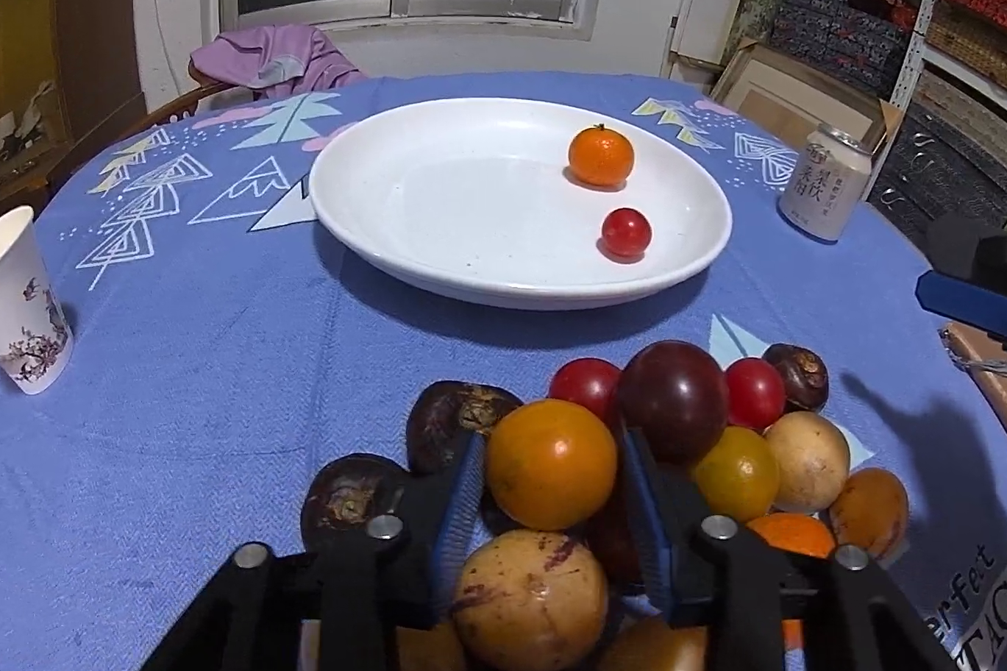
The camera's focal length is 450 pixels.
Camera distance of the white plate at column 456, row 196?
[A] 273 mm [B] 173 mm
A
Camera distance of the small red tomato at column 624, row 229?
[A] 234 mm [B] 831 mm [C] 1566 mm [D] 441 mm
A
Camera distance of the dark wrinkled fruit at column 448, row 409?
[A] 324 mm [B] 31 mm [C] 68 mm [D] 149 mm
D
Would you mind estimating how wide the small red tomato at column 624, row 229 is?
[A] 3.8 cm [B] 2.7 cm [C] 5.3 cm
B
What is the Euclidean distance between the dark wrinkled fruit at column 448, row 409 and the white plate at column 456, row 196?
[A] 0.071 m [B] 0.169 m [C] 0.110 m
B
